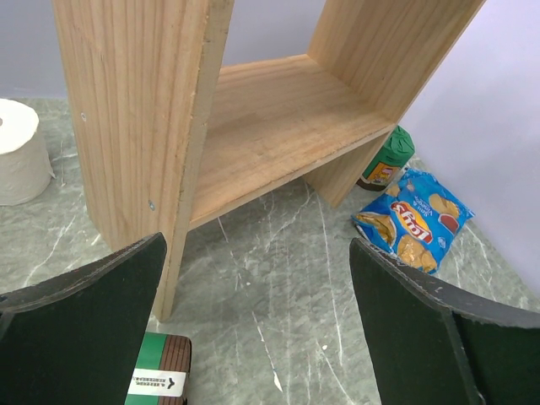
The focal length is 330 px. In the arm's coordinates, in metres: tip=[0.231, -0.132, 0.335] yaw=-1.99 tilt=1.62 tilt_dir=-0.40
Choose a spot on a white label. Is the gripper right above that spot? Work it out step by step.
White label: pixel (158, 383)
Going straight down, the gripper lands at: (189, 375)
Error right in the image ≈ -0.027 m
Error up in the image ≈ -0.010 m
Image right, in the arm's axes = (cos(yaw), sin(yaw)) = (cos(-1.99), sin(-1.99)) = (-0.407, -0.913)
Image up, in the arm's axes = (-sin(yaw), cos(yaw)) = (0.913, -0.407)
Move = error right * image right + error up * image up = -0.027 * (-0.407, -0.913) + (-0.010) * (0.913, -0.407) = (0.002, 0.029) m
New position = tip + move = (0.231, -0.132) + (0.002, 0.029) = (0.233, -0.103) m
Distance to move = sqrt(0.002^2 + 0.029^2) = 0.029 m
Lined up (within 0.02 m)? 0.029 >= 0.02, so no
